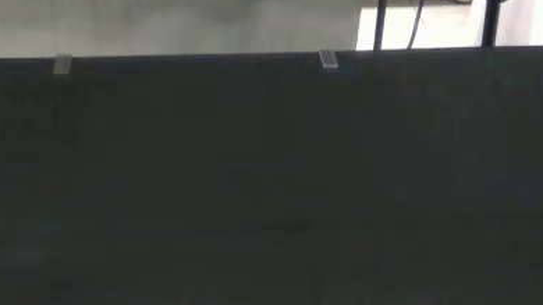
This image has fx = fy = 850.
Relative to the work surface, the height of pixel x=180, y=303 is 0.0cm.
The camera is 48.2cm above the work surface.
